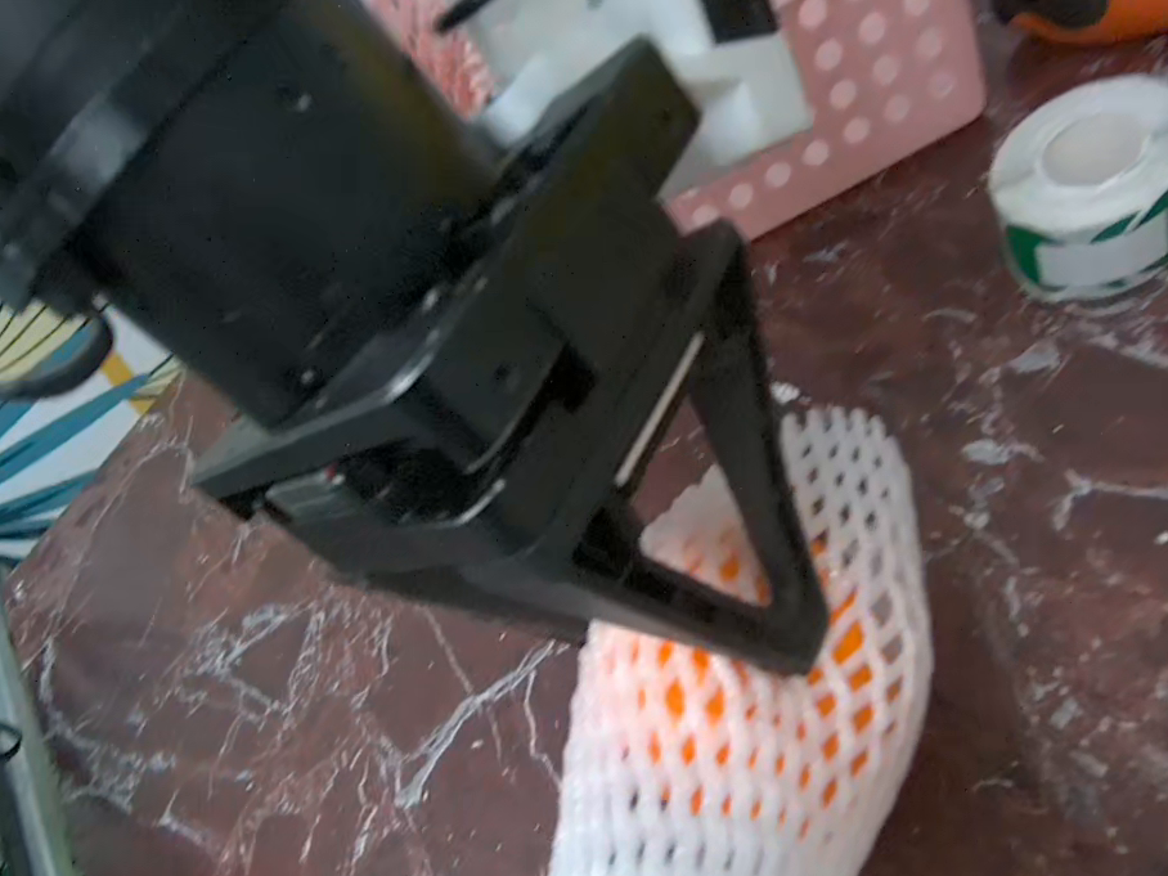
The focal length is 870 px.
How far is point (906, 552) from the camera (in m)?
0.19
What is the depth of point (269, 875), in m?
0.31
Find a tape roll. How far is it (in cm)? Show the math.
Position in the image: (1096, 178)
Edge pixels: (1092, 84), (1105, 297)
Apparent span = √((1105 − 1092)² + (297 − 84)²) = 213 px
Physical span ≈ 5.9 cm
Distance = focal length × physical span ÷ apparent span = 870 × 5.9 ÷ 213 = 24.1 cm
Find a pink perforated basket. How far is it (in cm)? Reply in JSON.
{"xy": [874, 5], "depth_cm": 26.6}
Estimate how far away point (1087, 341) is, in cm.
24.9
